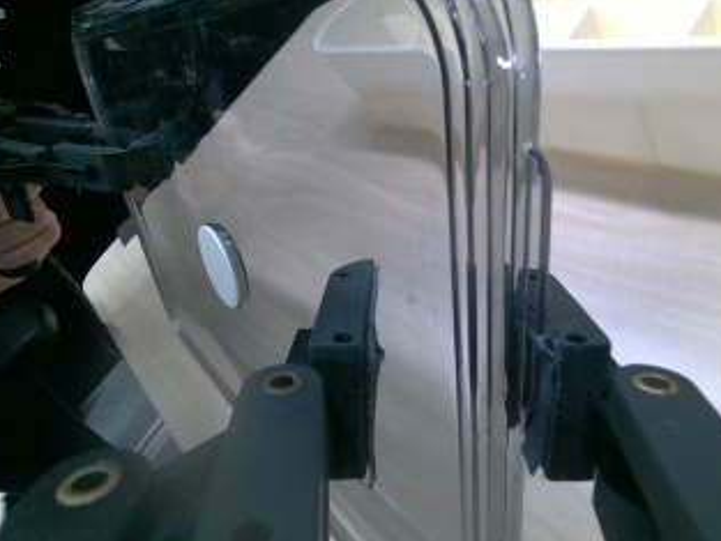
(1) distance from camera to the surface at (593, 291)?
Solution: Approximately 22cm
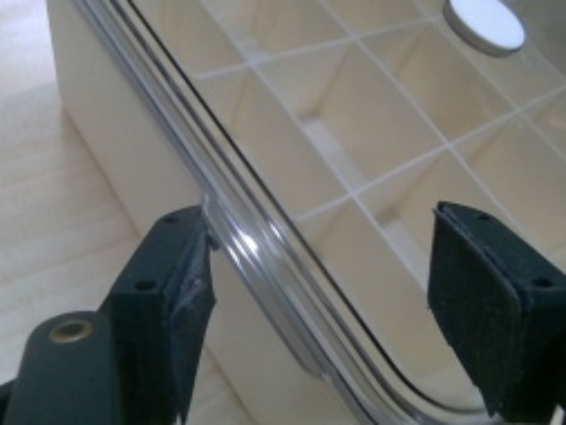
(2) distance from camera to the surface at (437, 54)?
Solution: Approximately 25cm
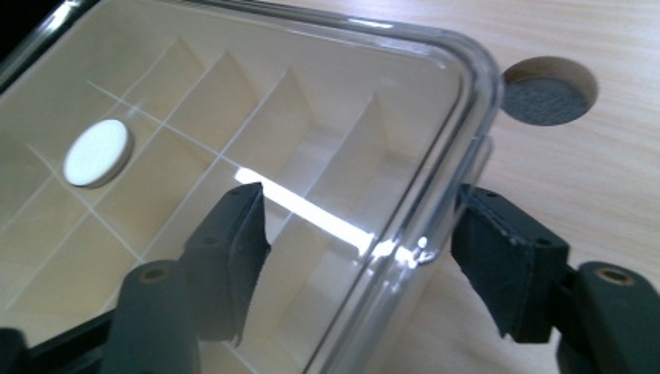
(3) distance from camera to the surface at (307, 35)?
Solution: Approximately 16cm
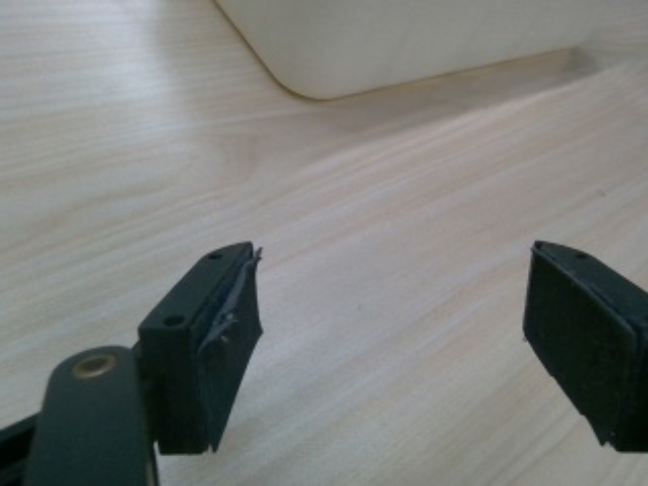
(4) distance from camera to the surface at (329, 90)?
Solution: Approximately 22cm
